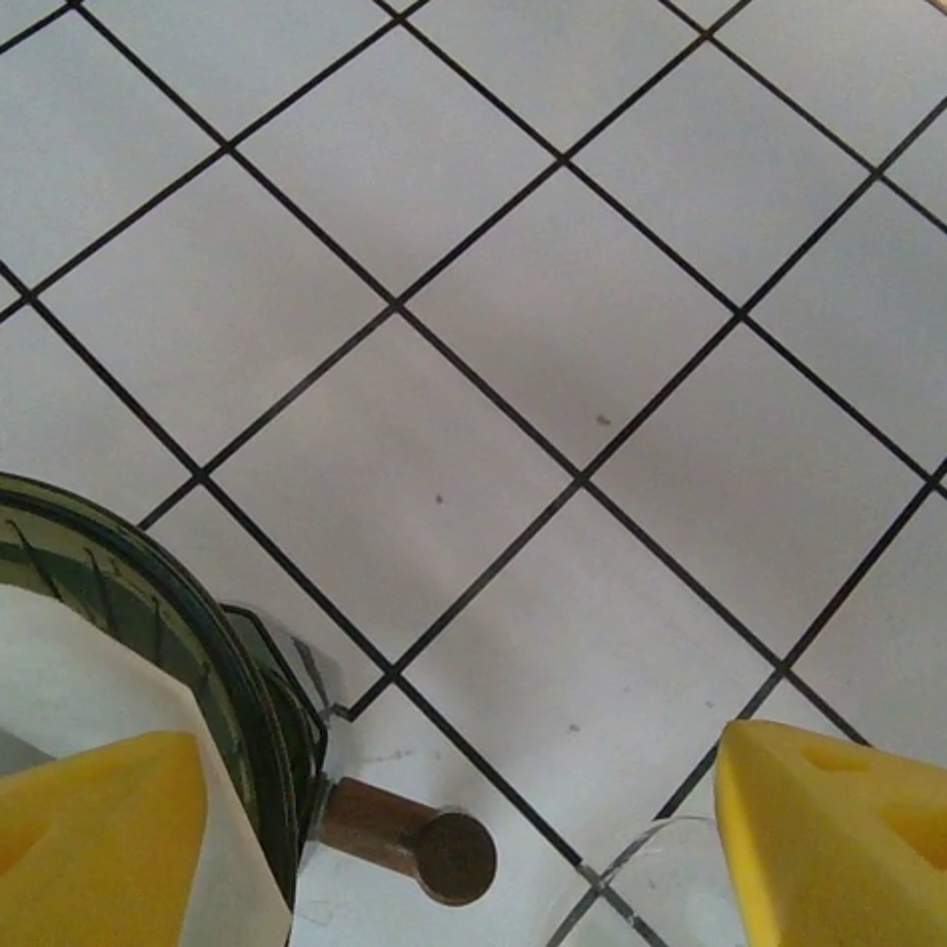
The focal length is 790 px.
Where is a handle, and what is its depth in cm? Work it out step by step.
Pixel: (370, 818)
Edge pixels: (322, 793), (494, 879)
Apparent size = sqrt((494 - 322)^2 + (879 - 793)^2) = 192 px
True size ≈ 4.8 cm
Depth = focal length * true size / apparent size = 790 * 4.8 / 192 = 19.8 cm
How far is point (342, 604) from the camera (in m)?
0.28
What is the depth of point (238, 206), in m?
0.32
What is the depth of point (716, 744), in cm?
27.6
